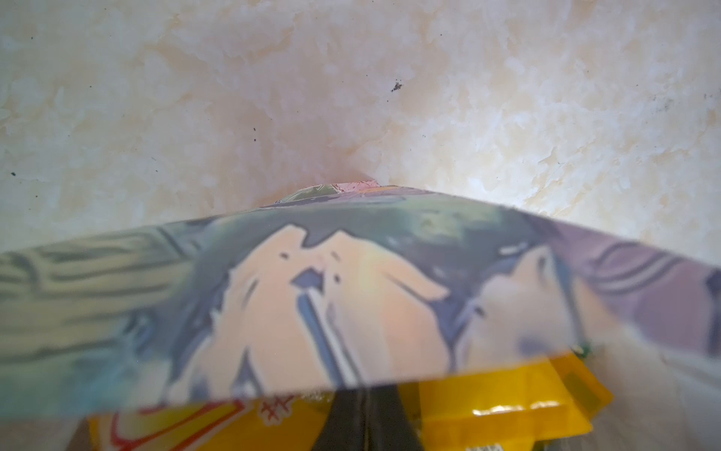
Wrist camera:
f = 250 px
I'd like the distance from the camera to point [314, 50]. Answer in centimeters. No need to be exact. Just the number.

27

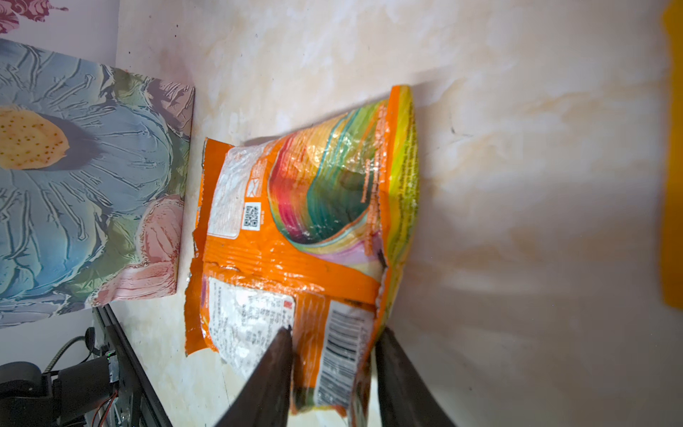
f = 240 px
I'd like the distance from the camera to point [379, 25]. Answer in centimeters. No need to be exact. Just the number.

11

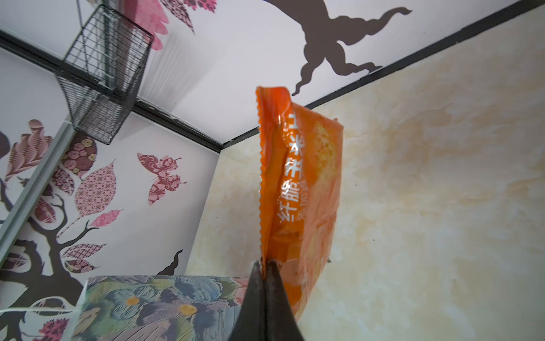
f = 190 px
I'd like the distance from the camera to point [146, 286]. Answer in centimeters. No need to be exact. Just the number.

29

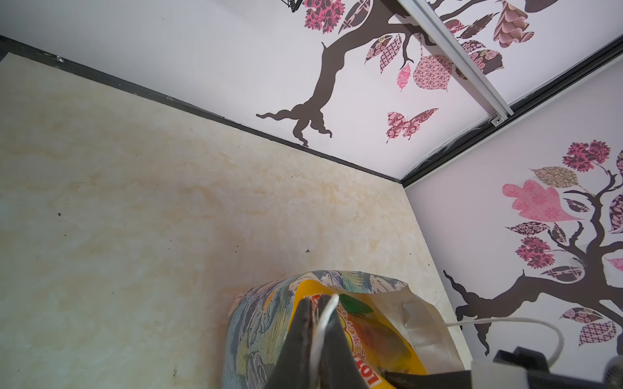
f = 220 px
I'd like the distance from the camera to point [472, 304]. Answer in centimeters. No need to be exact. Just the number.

77

